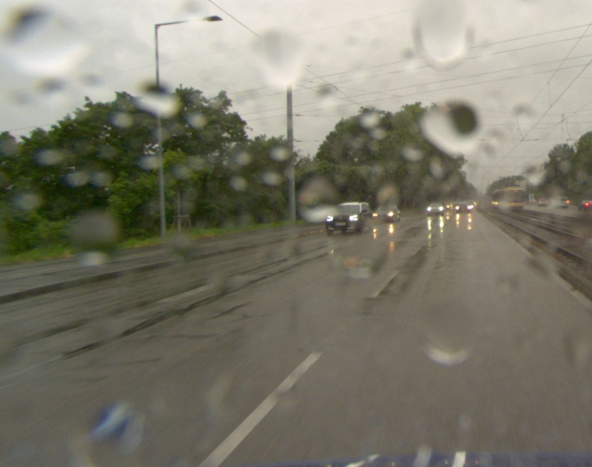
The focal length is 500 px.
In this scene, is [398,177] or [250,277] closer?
[250,277]

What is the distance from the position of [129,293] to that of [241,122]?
81.2 feet

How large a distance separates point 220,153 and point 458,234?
1713 centimetres

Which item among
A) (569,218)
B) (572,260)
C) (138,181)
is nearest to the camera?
(572,260)

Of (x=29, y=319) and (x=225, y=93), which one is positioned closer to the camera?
(x=29, y=319)

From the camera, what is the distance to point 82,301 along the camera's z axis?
11.0m

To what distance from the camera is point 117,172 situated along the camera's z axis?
2753 centimetres

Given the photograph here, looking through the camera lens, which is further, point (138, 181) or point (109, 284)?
point (138, 181)

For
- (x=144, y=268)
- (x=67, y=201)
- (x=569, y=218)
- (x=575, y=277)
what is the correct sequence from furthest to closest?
1. (x=569, y=218)
2. (x=67, y=201)
3. (x=144, y=268)
4. (x=575, y=277)

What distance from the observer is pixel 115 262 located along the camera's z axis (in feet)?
53.3

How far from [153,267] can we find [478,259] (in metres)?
8.68

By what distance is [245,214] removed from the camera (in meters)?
39.3

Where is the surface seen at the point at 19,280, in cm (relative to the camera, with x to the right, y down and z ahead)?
(-554, 96, 1348)

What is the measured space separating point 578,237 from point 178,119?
68.8 ft

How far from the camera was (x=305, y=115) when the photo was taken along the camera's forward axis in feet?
116

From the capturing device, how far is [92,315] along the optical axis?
9390 mm

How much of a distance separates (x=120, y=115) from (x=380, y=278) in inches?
842

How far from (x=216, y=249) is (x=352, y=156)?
207 feet

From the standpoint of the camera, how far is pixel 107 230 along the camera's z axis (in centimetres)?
2912

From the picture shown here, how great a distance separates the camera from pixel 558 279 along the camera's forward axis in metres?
8.67

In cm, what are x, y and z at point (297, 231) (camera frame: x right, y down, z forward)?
(40, -9, 2773)

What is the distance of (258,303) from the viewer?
9.22 meters

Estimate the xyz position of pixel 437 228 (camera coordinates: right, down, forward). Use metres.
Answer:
(8.00, -0.23, 27.31)
